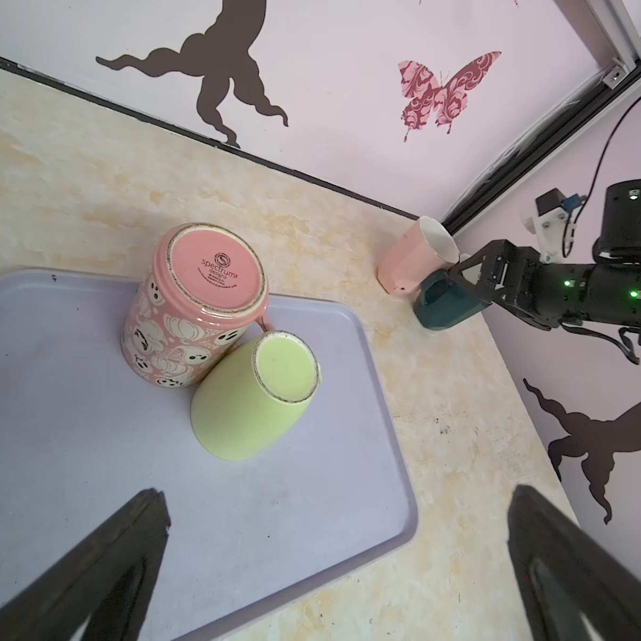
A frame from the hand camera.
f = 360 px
1. Should a planner that only sees the left half of the picture be able to grasp the lilac plastic tray located at (66, 435)?
[A] yes [B] no
[A]
2. Suppose the photo fades out column by column, beginning on the right. Is the pink ghost-print mug located at (201, 297) gone before the middle of the picture?
[A] yes [B] no
[B]
3. Would moving the gripper right in the camera's view bring it closer to the pale green ceramic mug located at (255, 395)?
[A] yes [B] no
[B]
